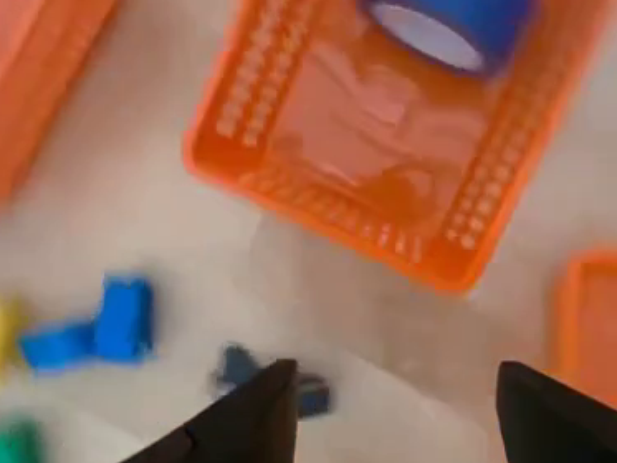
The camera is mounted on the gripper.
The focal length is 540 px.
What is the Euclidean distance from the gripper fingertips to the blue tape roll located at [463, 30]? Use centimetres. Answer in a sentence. Measured from the fingertips, the blue tape roll located at [463, 30] is 12.9 centimetres away.
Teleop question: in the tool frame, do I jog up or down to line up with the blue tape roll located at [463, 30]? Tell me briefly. Go up.
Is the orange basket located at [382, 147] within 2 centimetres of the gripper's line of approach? no
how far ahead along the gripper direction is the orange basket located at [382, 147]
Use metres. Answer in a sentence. The forward distance from the fingertips along the tool axis to the orange basket located at [382, 147] is 0.145 metres.
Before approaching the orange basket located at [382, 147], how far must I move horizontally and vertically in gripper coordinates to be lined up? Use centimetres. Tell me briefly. Go 0.2 centimetres to the right and 3.4 centimetres up.
